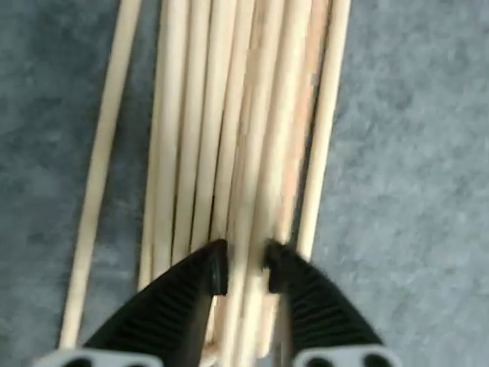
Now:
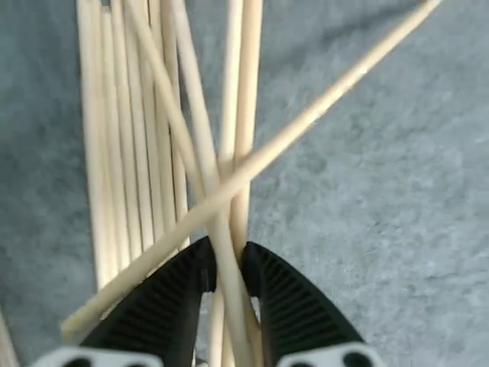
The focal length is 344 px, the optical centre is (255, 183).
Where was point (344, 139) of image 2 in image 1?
[448, 73]
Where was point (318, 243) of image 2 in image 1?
[379, 206]
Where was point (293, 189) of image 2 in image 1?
[363, 129]
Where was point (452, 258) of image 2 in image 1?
out of view
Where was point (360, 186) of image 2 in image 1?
[451, 141]
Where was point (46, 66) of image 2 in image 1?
out of view
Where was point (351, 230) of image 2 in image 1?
[425, 197]
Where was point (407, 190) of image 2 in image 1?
out of view
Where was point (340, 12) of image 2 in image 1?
out of view
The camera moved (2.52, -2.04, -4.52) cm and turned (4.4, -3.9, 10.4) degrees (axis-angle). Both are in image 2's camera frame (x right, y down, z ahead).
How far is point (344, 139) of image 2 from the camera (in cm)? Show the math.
Same point in image 1: (448, 73)
Lens distortion: small
With the camera's turn undone = (448, 73) rotated by (-4.4, 3.9, -10.4) degrees = (453, 62)
Parallax in x = 453 - 344 = 109 px
Pixels from centre = 453 - 255 = 198 px
Depth = (focal length * move right - pixels from centre * move ahead) / parallax = (344 * 2.52 - 198 * (-4.52)) / 109 = (866.88 - (-894.96)) / 109 = 1761.84 / 109 = 16.2 cm
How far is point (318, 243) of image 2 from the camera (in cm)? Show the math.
Same point in image 1: (379, 206)
Lens distortion: small
With the camera's turn undone = (379, 206) rotated by (-4.4, 3.9, -10.4) degrees = (412, 208)
Parallax in x = 412 - 318 = 94 px
Pixels from centre = 412 - 255 = 157 px
Depth = (focal length * move right - pixels from centre * move ahead) / parallax = (344 * 2.52 - 157 * (-4.52)) / 94 = (866.88 - (-709.64)) / 94 = 1576.52 / 94 = 16.8 cm
